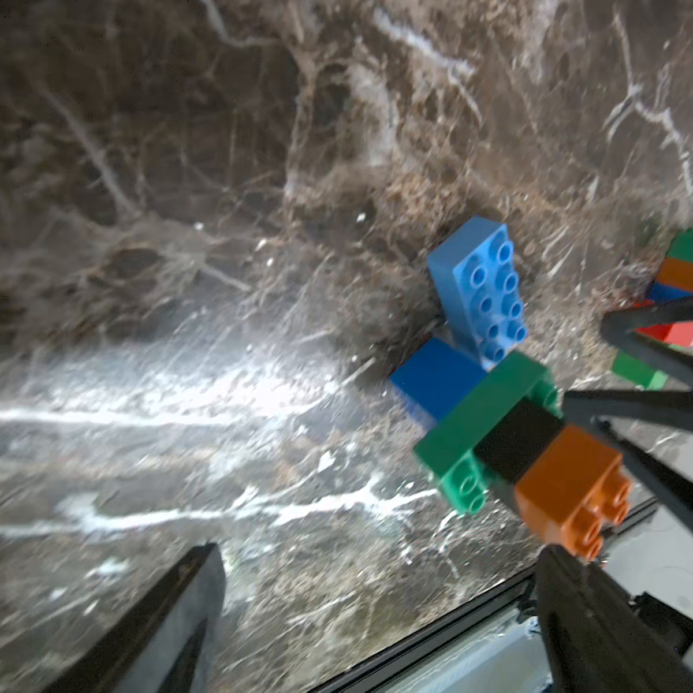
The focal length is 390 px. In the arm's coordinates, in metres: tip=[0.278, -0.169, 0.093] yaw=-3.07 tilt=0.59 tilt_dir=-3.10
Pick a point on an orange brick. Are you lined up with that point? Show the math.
Orange brick: pixel (574, 487)
Where the gripper would land: (260, 395)
Offset right in the picture ≈ 0.072 m
Offset up in the picture ≈ -0.009 m
Picture right, in the arm's axes = (cos(yaw), sin(yaw)) = (cos(-3.07), sin(-3.07)) = (-0.997, -0.072)
Picture up, in the arm's axes = (-sin(yaw), cos(yaw)) = (0.072, -0.997)
Move = offset right * picture right + offset up * picture up = 0.072 * (-0.997, -0.072) + (-0.009) * (0.072, -0.997) = (-0.072, 0.004) m
New position = tip + move = (0.278, -0.169) + (-0.072, 0.004) = (0.206, -0.165) m
Distance to move = sqrt((-0.072)^2 + 0.004^2) = 0.072 m
Lined up (within 0.02 m)? 0.072 >= 0.02, so no
